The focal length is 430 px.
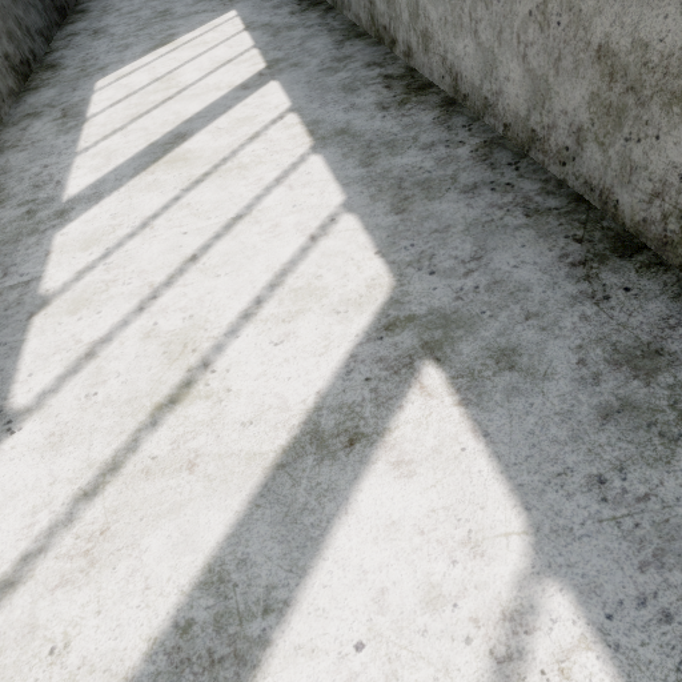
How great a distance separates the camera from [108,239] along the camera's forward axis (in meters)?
2.41

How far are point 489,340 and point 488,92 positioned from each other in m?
1.71

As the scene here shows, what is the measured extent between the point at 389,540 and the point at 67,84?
547 cm

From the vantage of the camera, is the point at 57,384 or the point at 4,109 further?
the point at 4,109

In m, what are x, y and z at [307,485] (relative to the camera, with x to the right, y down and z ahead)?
(-0.10, 0.44, 1.28)

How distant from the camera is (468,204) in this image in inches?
80.8

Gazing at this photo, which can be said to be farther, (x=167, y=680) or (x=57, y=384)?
(x=57, y=384)

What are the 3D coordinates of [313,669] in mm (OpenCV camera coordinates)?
(-62, 771, 977)

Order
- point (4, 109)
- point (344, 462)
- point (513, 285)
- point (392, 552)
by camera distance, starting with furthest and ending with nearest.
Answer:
point (4, 109) > point (513, 285) > point (344, 462) > point (392, 552)

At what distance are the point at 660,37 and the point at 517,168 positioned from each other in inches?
32.3

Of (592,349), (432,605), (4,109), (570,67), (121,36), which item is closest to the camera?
(432,605)

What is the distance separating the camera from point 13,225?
8.88ft

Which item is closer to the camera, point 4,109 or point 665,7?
point 665,7

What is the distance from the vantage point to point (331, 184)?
239 centimetres

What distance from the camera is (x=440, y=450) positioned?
1270 millimetres

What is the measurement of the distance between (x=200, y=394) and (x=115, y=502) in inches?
16.9

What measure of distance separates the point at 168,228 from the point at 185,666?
6.64 ft

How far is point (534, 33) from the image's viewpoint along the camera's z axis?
6.34 ft

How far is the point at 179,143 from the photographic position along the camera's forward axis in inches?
122

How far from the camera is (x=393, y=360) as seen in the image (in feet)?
5.00

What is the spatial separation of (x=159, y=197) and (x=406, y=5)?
2.23 metres

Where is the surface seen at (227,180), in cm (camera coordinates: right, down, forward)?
(-68, -96, 263)

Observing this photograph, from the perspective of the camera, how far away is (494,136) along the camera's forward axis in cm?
243
